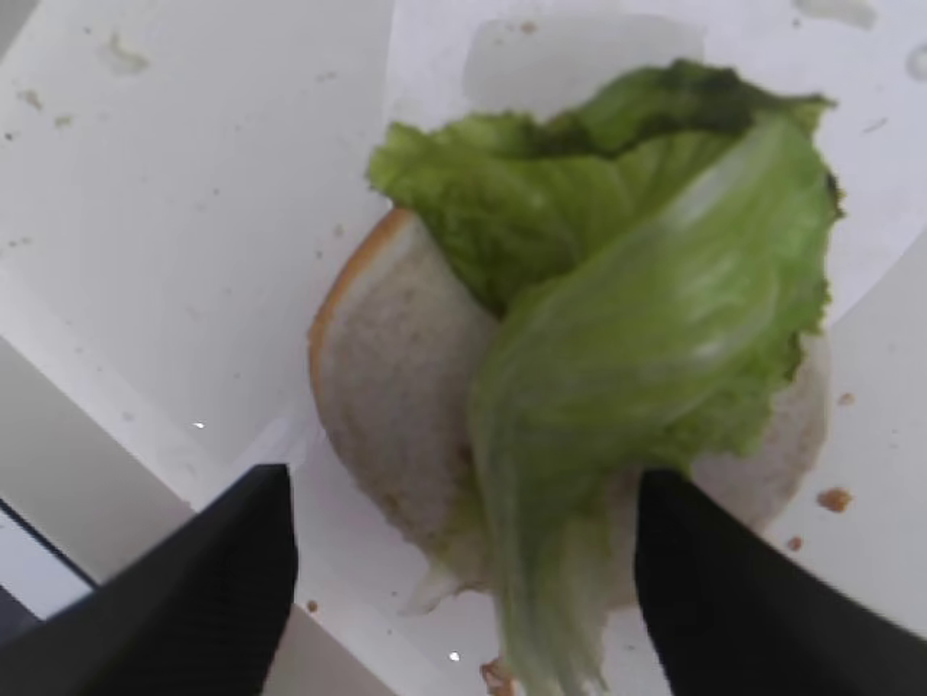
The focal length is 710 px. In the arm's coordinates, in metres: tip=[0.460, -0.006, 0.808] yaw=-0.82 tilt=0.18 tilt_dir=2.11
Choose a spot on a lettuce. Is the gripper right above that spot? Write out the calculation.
Lettuce: at (638, 321)
Going straight down, the gripper lands at: (484, 461)
Offset right in the image ≈ 0.023 m
Offset up in the image ≈ 0.041 m
Image right, in the arm's axes = (cos(yaw), sin(yaw)) = (cos(-0.82), sin(-0.82)) = (0.682, -0.731)
Image up, in the arm's axes = (-sin(yaw), cos(yaw)) = (0.731, 0.682)
Move = offset right × image right + offset up × image up = 0.023 × (0.682, -0.731) + 0.041 × (0.731, 0.682) = (0.046, 0.011) m
Target = tip + move = (0.460, -0.006) + (0.046, 0.011) = (0.506, 0.005) m
Length of the move = √(0.046² + 0.011²) = 0.047 m
Lined up (within 0.02 m)? 0.047 ≥ 0.02, so no
